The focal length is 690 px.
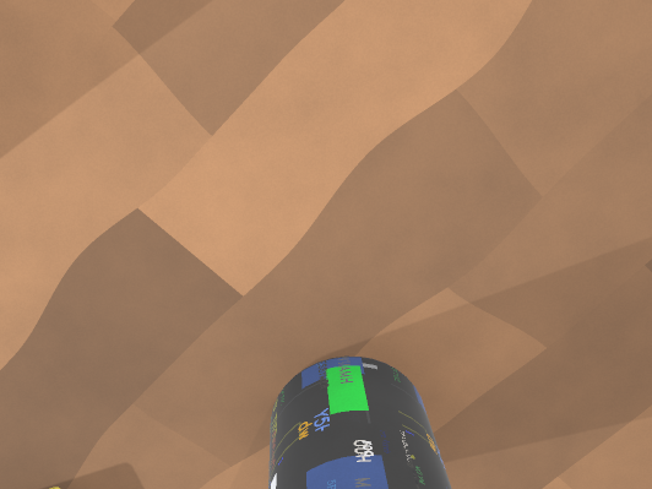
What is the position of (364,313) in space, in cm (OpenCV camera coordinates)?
(1.7, 3.1, 31.6)

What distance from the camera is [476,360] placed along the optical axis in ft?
1.074

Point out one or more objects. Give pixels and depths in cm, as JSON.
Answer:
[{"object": "can", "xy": [357, 462], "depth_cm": 24.7}]

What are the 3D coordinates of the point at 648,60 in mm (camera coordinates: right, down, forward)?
(129, -73, 284)

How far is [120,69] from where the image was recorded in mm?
273

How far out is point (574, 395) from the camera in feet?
1.105

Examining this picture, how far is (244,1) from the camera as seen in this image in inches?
10.52

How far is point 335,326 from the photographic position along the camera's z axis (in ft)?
1.041

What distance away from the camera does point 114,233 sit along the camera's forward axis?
0.972 ft

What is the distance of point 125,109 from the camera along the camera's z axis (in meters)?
0.278

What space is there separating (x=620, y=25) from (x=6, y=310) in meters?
0.285

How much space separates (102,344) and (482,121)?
7.65 inches

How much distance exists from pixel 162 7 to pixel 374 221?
122 millimetres

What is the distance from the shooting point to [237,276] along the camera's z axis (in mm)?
306
